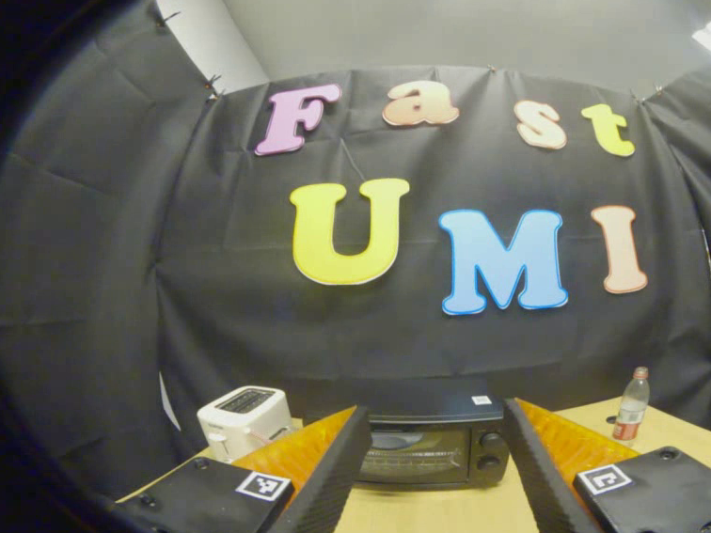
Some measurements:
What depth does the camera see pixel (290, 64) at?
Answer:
2081 mm
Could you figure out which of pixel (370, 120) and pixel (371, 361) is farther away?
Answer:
pixel (370, 120)
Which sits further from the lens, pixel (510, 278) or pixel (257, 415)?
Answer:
pixel (510, 278)
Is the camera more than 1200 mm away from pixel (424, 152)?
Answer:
no
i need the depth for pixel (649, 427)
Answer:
343 mm
